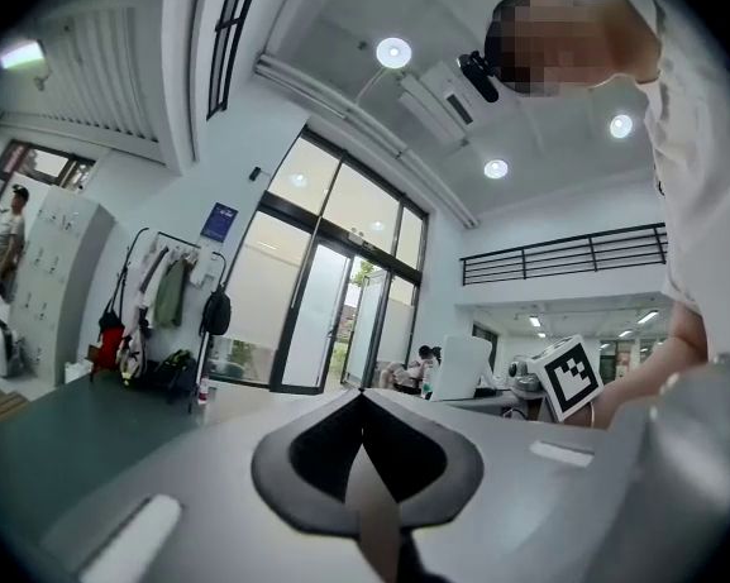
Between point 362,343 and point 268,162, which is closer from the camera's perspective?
point 268,162

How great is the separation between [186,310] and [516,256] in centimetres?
577.5

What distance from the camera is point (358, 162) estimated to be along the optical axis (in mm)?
3456

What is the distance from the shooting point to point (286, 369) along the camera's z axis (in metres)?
2.45

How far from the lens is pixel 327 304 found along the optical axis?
290.0 centimetres

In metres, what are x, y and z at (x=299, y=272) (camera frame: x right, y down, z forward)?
(-0.943, -0.276, 2.654)

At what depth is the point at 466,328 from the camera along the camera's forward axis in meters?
4.77

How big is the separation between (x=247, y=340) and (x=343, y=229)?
86.60 inches

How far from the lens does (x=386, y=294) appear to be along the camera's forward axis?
3528 mm

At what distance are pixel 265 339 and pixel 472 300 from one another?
14.091ft

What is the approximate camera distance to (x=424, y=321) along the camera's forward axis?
379.2 centimetres

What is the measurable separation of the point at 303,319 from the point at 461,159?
5.00m

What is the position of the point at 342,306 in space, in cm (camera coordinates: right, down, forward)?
(-36.3, 24.2, 302.2)

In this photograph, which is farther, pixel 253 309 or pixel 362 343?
pixel 362 343

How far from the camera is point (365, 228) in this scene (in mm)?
3426

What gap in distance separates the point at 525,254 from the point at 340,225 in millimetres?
3979

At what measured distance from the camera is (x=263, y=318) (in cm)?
233.4

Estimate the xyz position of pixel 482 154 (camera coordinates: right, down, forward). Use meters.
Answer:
(2.769, -3.235, 3.561)

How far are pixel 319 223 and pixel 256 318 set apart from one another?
166.2 centimetres

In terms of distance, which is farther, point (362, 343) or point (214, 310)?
point (362, 343)

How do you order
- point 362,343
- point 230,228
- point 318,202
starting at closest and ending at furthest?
point 230,228
point 318,202
point 362,343

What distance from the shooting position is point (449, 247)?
4537 millimetres

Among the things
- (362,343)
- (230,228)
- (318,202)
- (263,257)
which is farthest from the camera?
(362,343)
